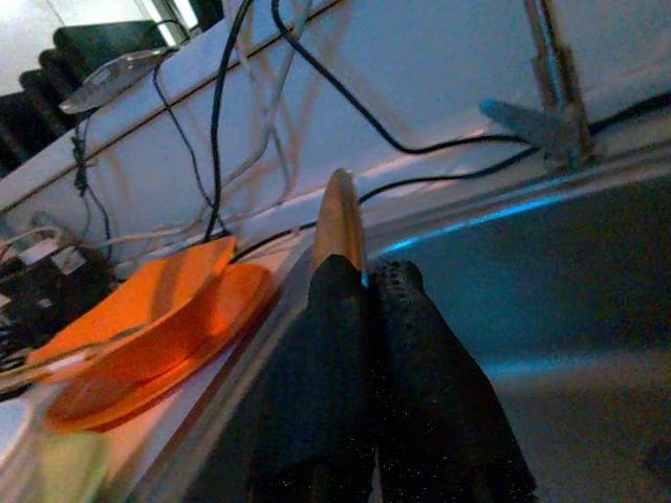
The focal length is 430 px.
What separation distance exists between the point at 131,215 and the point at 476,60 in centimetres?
50.2

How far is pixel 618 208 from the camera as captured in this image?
11.80 inches

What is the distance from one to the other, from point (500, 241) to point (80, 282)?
611 millimetres

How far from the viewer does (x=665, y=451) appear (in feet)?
0.981

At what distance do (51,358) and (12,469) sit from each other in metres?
0.131

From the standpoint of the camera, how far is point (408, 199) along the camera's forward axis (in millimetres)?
428

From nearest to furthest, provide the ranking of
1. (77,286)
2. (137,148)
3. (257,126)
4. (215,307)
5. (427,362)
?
(427,362), (215,307), (257,126), (137,148), (77,286)

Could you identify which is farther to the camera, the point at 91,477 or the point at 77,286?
the point at 77,286

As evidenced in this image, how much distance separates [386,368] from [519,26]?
0.344 metres

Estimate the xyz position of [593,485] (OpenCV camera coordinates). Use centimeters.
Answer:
(18.8, 17.5, 30.3)

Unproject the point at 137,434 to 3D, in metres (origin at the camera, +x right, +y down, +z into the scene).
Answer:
(-0.140, 0.134, 0.294)

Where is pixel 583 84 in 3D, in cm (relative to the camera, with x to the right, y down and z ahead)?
(20.5, -13.4, 34.4)

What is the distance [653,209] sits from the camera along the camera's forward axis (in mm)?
291

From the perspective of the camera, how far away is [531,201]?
327 millimetres

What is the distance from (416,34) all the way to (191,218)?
0.364m

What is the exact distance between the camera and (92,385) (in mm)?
335

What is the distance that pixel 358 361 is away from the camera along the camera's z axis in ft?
0.205

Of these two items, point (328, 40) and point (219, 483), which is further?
point (328, 40)

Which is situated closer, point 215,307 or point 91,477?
point 91,477

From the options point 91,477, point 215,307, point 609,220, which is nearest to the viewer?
point 91,477

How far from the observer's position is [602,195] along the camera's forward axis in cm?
30.1

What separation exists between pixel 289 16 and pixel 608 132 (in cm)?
28.7

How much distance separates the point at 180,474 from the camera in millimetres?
241
